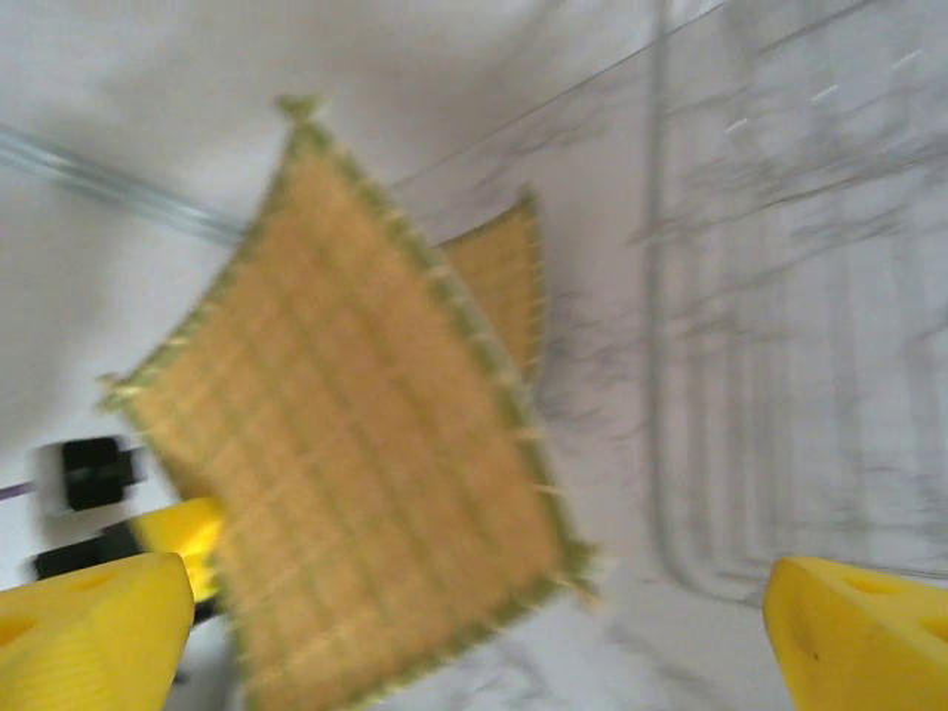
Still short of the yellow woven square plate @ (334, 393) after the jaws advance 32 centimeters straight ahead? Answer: no
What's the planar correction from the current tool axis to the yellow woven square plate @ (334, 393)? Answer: 2.4 inches to the left, then 1.7 inches down
